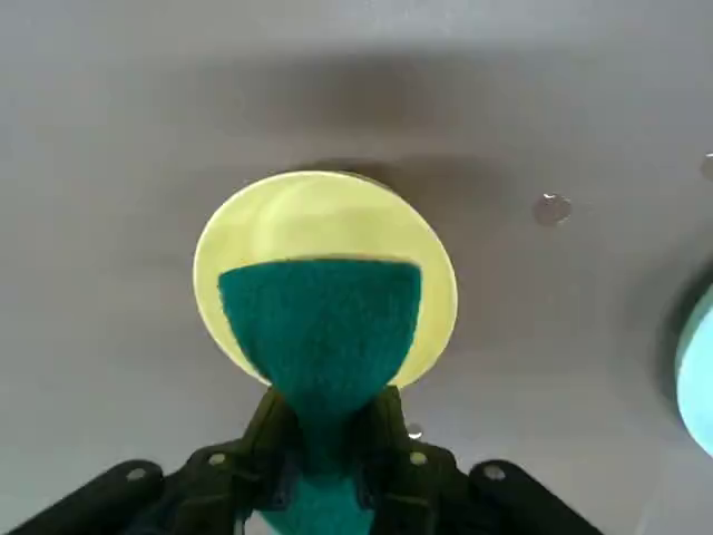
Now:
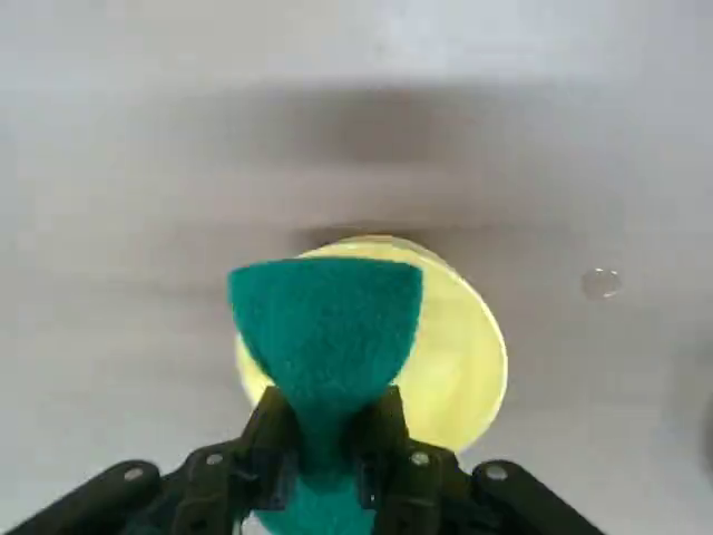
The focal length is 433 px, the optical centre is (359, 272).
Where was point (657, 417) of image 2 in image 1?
[613, 343]
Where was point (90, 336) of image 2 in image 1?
[53, 291]
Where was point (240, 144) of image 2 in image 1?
[183, 81]
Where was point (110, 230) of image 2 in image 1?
[60, 180]
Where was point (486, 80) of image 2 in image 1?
[428, 0]
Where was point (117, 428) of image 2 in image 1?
[91, 384]
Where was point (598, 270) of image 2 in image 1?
[549, 197]
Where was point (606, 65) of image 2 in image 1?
out of view
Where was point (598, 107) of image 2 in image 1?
[543, 24]
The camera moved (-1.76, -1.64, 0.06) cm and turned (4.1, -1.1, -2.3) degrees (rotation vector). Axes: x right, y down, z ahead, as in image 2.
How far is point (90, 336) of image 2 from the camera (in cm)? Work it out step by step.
In image 1: (53, 291)
Lens distortion: small
Without the rotation = (53, 291) rotated by (-4.1, 1.1, 2.3) degrees = (63, 310)
Shift in x = 63 - 90 = -27 px
Pixels from centre = 63 - 359 = -296 px
Depth = (focal length × move right - pixels from centre × move ahead) / shift = (433 × (-1.76) - (-296) × 0.06) / (-27) = (-762.08 - (-17.76)) / (-27) = -744.32 / (-27) = 27.6 cm
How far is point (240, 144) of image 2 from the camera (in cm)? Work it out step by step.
In image 1: (183, 81)
Lens distortion: small
Without the rotation = (183, 81) rotated by (-4.1, 1.1, 2.3) degrees = (204, 112)
Shift in x = 204 - 240 = -36 px
Pixels from centre = 204 - 359 = -155 px
Depth = (focal length × move right - pixels from centre × move ahead) / shift = (433 × (-1.76) - (-155) × 0.06) / (-36) = (-762.08 - (-9.3)) / (-36) = -752.78 / (-36) = 20.9 cm
